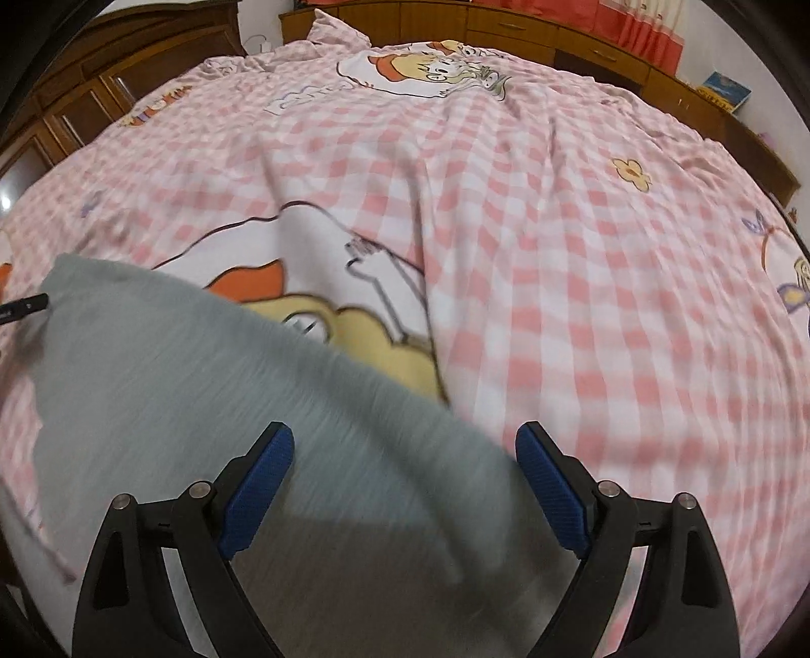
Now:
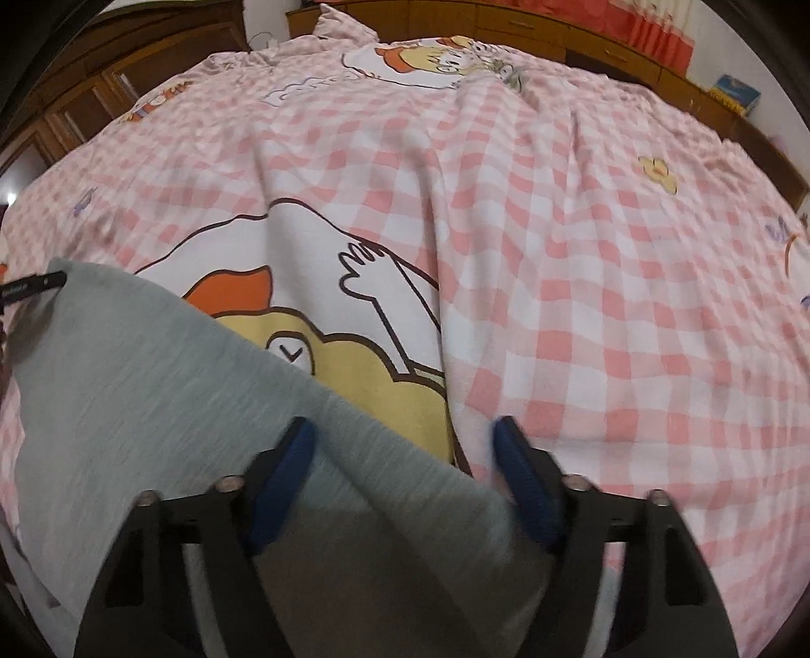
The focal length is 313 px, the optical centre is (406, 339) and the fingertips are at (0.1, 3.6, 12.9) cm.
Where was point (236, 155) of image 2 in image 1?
[245, 161]
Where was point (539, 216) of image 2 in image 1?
[514, 215]
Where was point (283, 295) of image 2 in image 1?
[297, 281]
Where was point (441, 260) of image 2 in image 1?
[427, 254]
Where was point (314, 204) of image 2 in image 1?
[321, 206]
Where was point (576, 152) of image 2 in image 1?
[552, 157]
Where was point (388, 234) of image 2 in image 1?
[384, 232]
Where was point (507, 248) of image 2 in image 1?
[484, 242]
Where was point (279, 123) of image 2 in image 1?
[282, 132]
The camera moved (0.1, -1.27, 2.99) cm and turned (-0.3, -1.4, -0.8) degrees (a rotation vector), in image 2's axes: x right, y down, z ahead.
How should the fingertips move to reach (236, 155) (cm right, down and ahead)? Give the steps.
Same point in image 1: (245, 161)
Lens distortion: too large to triangulate
Depth ≈ 19.7 cm
Right of the camera ≈ -14.0 cm
Down from the camera ≈ -15.3 cm
From the fingertips = (right, down, depth) - fingertips = (-14.0, -15.3, 19.7) - (0.1, 3.6, 12.9) = (-14.1, -18.9, 6.8) cm
Between the fingers? no
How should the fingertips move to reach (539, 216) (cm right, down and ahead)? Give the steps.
Same point in image 1: (514, 215)
Lens distortion: too large to triangulate
Depth ≈ 16.4 cm
Right of the camera ≈ 8.0 cm
Down from the camera ≈ -7.3 cm
From the fingertips = (right, down, depth) - fingertips = (8.0, -7.3, 16.4) - (0.1, 3.6, 12.9) = (7.9, -10.9, 3.5) cm
Between the fingers? no
